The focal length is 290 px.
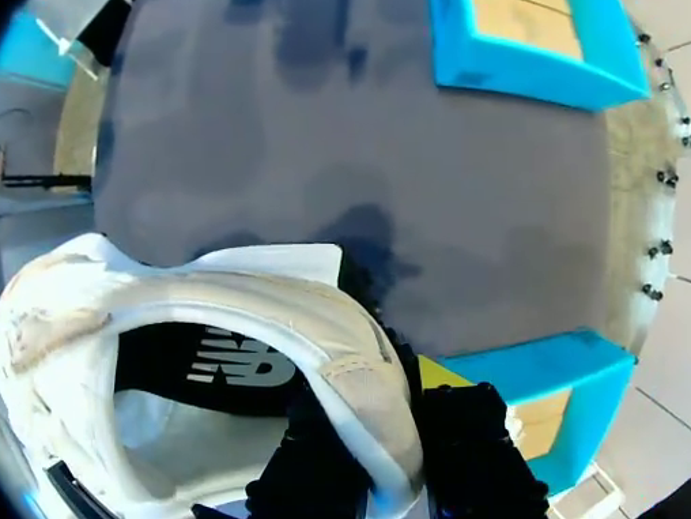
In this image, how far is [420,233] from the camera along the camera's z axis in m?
0.374

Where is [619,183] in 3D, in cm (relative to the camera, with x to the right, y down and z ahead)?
(148.9, -42.8, 99.7)

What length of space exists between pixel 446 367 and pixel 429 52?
1.529 ft

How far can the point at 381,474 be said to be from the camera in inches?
2.49

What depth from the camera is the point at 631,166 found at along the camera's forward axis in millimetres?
965

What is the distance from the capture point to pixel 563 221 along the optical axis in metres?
0.353

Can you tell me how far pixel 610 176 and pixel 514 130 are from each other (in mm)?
222

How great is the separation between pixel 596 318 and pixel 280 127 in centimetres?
63.6

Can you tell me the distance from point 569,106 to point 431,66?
24.4 cm

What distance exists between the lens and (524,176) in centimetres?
34.5

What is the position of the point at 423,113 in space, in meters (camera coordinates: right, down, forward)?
(0.099, -0.197, 0.341)

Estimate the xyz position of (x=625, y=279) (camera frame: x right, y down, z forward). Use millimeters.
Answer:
(1651, 142, 1103)

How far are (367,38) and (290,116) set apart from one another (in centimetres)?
16.0

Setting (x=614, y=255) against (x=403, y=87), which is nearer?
(x=403, y=87)

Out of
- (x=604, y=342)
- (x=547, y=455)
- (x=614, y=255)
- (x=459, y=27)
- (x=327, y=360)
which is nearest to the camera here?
(x=327, y=360)

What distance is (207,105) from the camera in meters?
0.357

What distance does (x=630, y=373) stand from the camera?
253mm

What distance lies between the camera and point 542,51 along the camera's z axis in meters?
0.186

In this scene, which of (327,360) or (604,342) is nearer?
(327,360)

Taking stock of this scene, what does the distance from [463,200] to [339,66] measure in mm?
260

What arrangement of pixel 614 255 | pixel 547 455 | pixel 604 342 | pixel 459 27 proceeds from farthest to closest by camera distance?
pixel 614 255, pixel 547 455, pixel 604 342, pixel 459 27

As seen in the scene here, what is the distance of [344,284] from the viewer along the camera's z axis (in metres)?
0.125

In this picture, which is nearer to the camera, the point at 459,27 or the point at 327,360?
the point at 327,360
